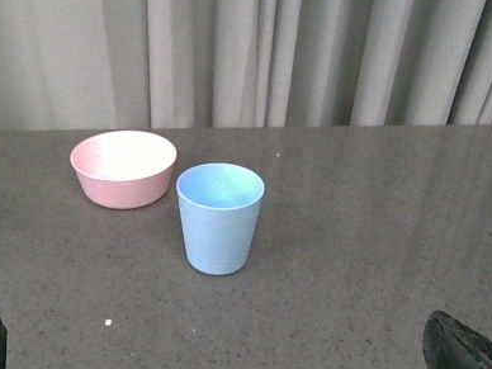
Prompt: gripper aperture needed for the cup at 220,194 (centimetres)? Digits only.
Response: 6.5

